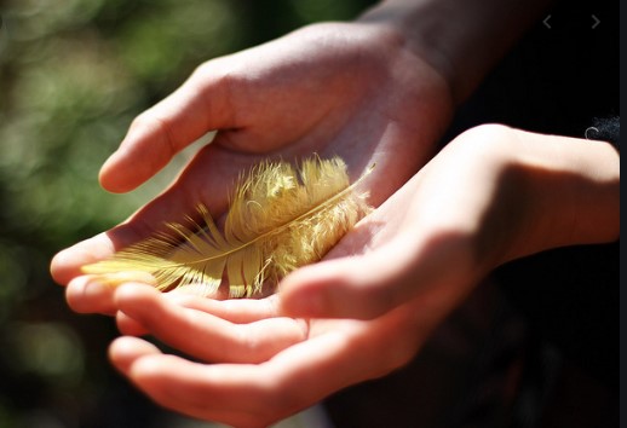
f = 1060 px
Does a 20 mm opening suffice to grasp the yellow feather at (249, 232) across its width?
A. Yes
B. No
B. No

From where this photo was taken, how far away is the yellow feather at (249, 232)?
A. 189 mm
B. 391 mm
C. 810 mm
B. 391 mm

